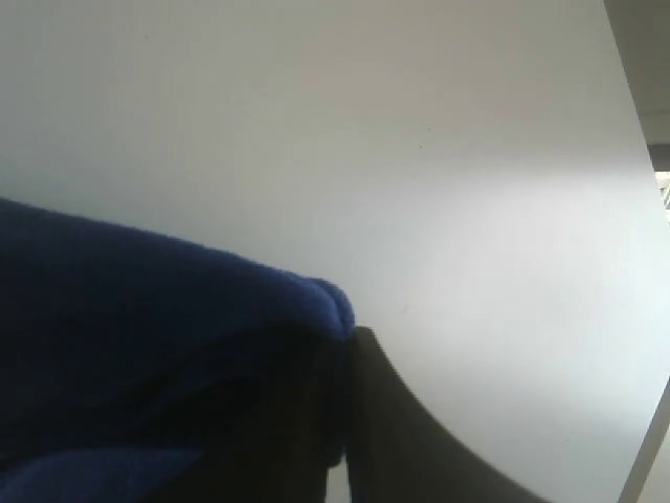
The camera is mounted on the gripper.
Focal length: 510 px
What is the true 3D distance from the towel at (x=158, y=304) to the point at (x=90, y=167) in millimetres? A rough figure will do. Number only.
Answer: 56
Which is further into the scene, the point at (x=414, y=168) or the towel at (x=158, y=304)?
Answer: point at (x=414, y=168)
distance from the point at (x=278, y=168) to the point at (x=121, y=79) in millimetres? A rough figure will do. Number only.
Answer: 67
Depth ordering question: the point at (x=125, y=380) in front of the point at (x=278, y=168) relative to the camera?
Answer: Yes.
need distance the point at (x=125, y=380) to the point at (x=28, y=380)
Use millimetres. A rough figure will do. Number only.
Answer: 24
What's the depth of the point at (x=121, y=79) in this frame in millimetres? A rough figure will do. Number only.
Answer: 174
